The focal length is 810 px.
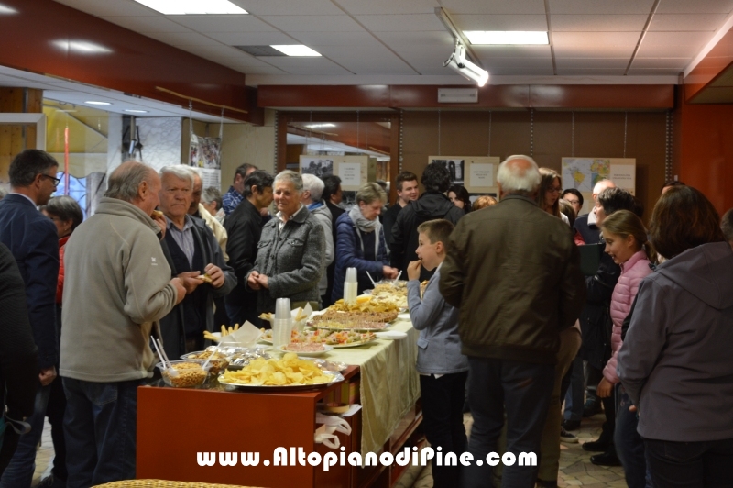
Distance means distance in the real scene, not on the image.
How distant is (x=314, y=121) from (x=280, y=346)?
7.21m

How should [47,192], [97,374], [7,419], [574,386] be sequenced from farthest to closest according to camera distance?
[574,386]
[47,192]
[97,374]
[7,419]

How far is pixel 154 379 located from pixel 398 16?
4.12m

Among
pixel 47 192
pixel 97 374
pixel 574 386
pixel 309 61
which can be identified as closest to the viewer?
pixel 97 374

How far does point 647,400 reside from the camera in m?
2.78

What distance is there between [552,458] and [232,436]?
1.94 m

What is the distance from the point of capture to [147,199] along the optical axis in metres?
3.37

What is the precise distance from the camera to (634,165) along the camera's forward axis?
9.64 m

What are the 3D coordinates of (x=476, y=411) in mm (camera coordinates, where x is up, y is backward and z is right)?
(-733, -3535, 484)

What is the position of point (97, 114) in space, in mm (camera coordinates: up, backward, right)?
(1467, -9125, -3043)

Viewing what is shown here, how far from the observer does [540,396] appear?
343cm

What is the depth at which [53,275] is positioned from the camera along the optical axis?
153 inches

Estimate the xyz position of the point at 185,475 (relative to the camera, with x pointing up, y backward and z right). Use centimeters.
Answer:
(-87, -302, -68)

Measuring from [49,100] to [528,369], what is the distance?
6.43 metres

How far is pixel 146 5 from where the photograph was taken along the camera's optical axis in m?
6.45

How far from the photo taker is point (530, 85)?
962 centimetres

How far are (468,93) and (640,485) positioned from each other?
6771 mm

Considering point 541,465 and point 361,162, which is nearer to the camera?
point 541,465

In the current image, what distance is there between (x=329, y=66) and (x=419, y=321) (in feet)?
19.3

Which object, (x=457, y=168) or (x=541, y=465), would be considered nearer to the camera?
(x=541, y=465)

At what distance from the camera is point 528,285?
3.36 meters

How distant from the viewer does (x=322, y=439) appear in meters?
2.97

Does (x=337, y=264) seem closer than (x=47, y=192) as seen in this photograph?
No
